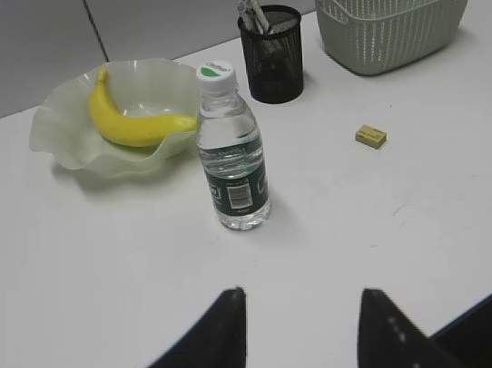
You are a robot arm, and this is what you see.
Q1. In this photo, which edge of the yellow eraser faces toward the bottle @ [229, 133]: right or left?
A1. Left

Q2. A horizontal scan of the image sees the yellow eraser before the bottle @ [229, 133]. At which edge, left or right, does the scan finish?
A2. Left

